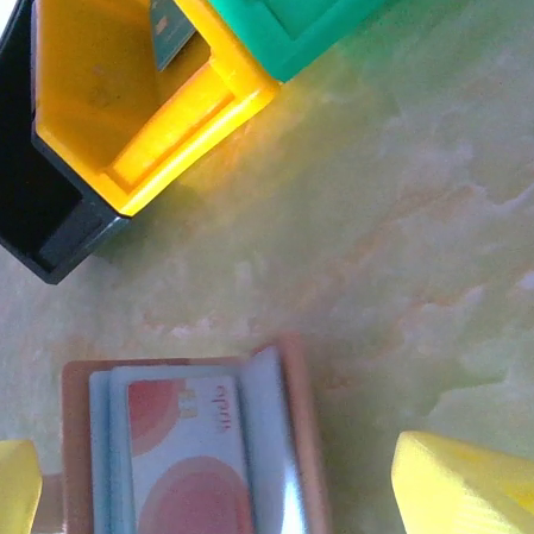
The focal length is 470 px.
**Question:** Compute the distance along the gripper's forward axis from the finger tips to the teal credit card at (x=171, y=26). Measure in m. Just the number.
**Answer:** 0.252

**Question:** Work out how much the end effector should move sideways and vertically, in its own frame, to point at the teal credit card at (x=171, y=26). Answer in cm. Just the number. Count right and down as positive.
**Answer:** -2.4, -9.3

